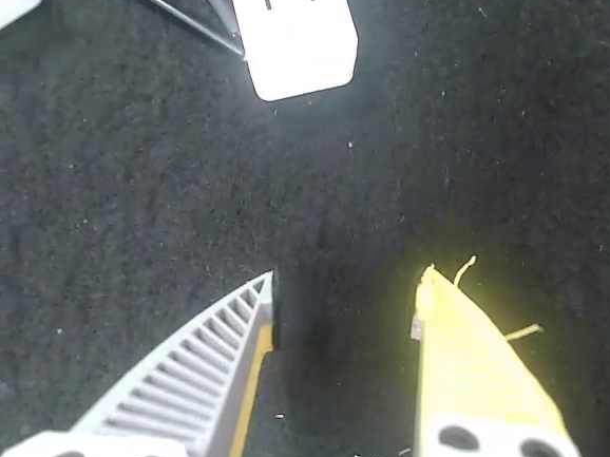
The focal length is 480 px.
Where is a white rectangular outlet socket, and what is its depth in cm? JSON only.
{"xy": [296, 20], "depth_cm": 12.6}
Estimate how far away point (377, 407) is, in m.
0.141
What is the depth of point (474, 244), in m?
0.148
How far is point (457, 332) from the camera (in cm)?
10.0
